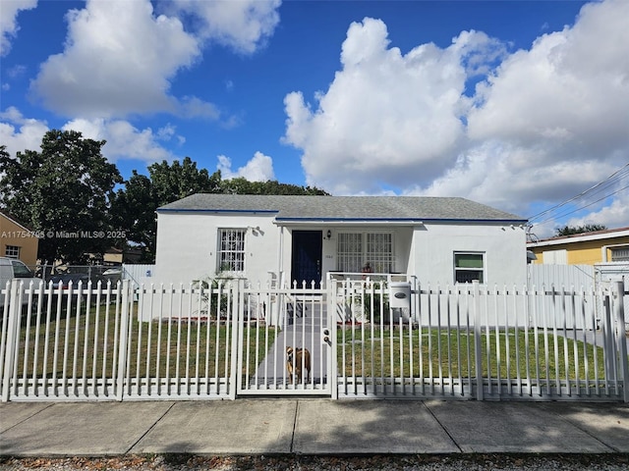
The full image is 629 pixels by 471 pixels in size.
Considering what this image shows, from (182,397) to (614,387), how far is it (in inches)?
241

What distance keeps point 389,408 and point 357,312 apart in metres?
6.81

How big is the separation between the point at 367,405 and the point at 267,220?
8.92 metres

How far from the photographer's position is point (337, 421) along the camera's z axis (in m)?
4.67

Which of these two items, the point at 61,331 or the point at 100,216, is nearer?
the point at 61,331

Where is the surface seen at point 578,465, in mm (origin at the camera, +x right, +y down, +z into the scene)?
(2598, 2269, 3793)

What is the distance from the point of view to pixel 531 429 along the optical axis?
4516mm

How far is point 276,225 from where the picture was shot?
13.1 meters

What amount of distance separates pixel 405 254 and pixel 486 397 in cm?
838

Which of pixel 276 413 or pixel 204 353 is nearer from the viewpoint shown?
pixel 276 413

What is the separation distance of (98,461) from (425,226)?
1073 cm

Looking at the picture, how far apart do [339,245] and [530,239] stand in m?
18.8

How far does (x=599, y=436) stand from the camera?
4348 millimetres

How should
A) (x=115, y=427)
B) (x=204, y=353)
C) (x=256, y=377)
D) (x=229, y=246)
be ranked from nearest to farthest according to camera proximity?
(x=115, y=427)
(x=256, y=377)
(x=204, y=353)
(x=229, y=246)

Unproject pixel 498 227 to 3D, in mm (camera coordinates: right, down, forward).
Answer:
(5984, -271, 12508)

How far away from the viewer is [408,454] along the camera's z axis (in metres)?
3.94

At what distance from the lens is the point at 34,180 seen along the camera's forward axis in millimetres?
25219

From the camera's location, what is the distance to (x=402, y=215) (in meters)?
12.9

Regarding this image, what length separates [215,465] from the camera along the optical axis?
148 inches

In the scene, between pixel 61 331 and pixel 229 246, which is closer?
pixel 61 331

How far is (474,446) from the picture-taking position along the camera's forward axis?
13.3ft

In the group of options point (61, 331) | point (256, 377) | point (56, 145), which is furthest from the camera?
point (56, 145)

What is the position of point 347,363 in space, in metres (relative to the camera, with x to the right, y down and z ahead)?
(0.61, 2.39, 7.18)
